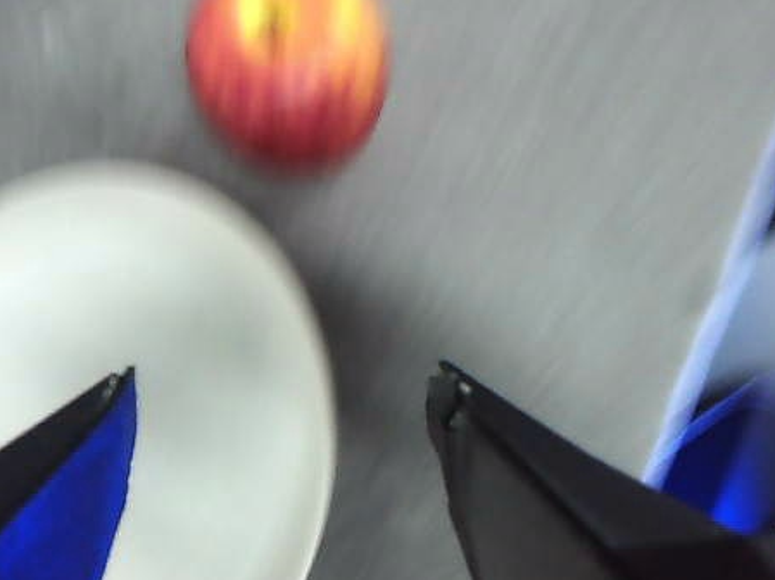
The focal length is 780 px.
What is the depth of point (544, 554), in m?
0.091
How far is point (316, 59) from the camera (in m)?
0.260
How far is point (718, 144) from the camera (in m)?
0.278
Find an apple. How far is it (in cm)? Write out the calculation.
Pixel: (285, 50)
Edges: (187, 49), (387, 49)
Apparent size = 387 - 187 = 200 px
Actual size ≈ 7.1 cm
Depth = focal length * actual size / apparent size = 780 * 7.1 / 200 = 27.7 cm
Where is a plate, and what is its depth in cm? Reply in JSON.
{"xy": [87, 273], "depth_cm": 31.9}
